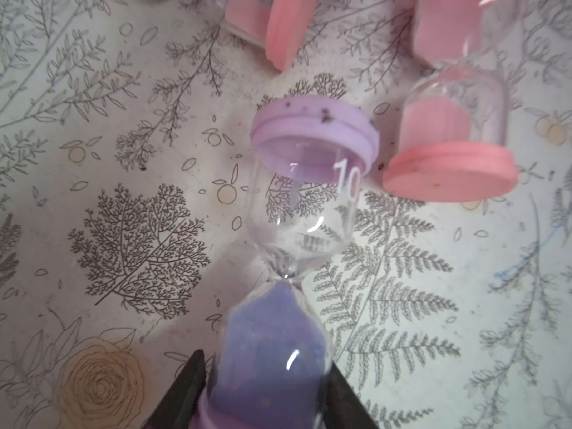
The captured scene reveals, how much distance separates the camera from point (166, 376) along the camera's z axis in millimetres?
98

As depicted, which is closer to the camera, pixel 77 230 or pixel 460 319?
pixel 77 230

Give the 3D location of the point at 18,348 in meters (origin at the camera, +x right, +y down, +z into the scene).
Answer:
(-0.116, 0.054, 0.090)

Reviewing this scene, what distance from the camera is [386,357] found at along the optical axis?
113 mm

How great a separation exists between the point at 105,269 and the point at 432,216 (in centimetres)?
15.3

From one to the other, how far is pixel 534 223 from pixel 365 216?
0.084 metres

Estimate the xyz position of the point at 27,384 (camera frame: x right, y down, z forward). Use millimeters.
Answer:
(-111, 68, 90)

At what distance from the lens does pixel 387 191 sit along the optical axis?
0.117m

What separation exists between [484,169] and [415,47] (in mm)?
69

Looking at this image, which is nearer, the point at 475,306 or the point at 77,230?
the point at 77,230

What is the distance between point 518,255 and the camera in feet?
0.414

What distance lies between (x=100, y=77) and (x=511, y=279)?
214 millimetres

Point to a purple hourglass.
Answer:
[304,207]

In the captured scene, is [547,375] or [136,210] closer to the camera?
[136,210]

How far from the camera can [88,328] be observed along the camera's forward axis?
9.5 centimetres

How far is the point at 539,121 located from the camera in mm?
134

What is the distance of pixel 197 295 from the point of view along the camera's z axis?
103mm

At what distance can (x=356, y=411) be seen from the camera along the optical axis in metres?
0.065
